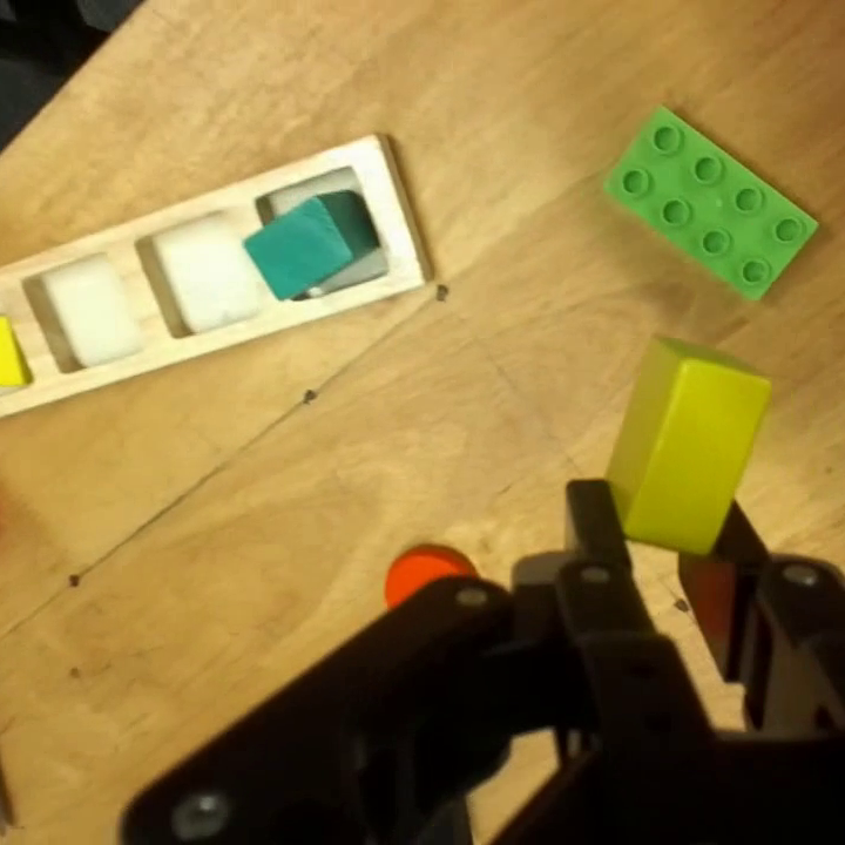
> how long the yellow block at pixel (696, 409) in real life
approx. 35 millimeters
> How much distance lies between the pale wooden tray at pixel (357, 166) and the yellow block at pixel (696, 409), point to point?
approx. 191 millimeters
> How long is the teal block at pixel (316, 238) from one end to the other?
approx. 43 millimeters
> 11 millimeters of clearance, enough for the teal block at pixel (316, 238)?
nope
